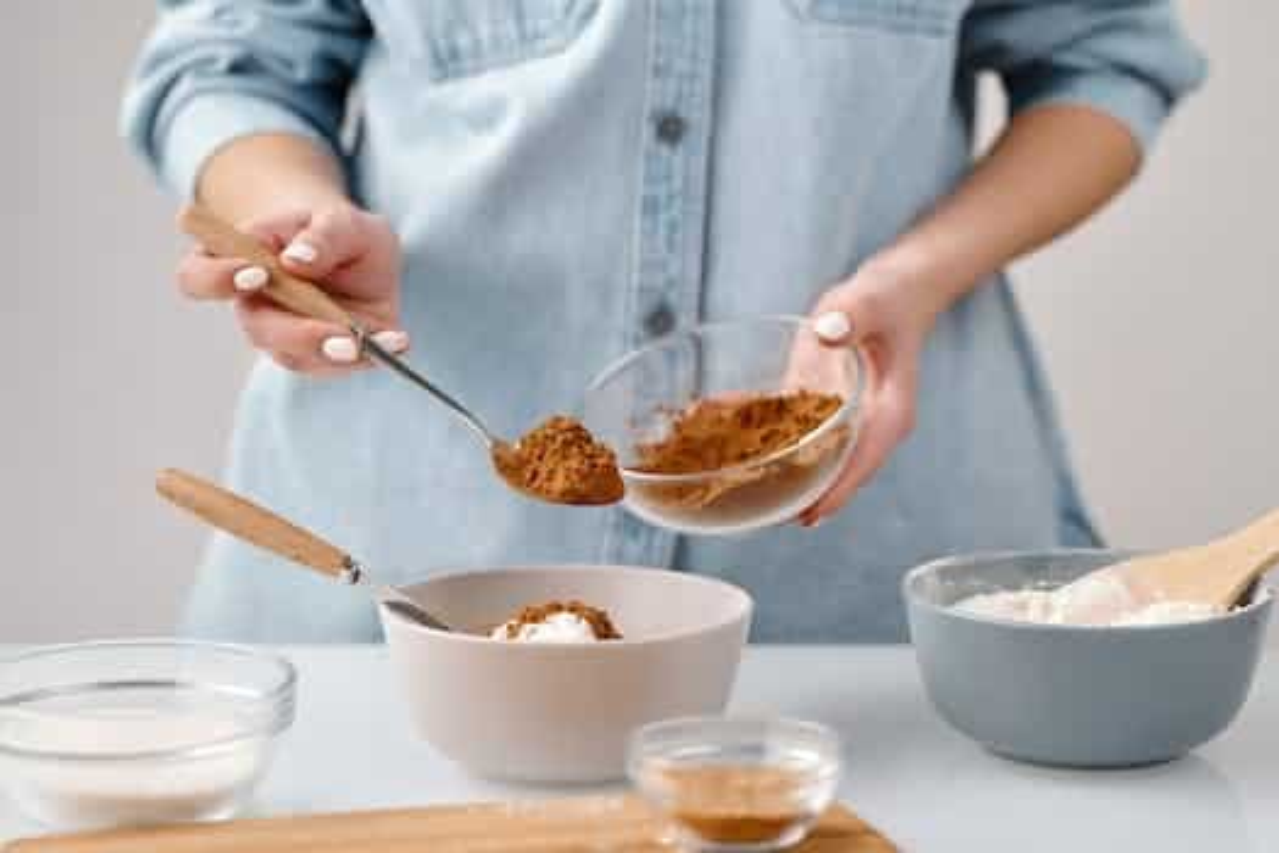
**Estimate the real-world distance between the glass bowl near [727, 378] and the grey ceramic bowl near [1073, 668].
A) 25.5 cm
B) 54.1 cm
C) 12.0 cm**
A)

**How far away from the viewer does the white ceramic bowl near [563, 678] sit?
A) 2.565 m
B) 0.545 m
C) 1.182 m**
C)

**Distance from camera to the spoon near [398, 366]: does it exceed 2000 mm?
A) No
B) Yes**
A)

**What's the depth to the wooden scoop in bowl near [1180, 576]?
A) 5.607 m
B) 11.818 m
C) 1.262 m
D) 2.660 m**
C)

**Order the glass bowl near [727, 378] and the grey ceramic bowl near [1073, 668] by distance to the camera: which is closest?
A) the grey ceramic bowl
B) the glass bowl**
A)

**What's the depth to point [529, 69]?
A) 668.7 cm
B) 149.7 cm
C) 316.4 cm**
B)

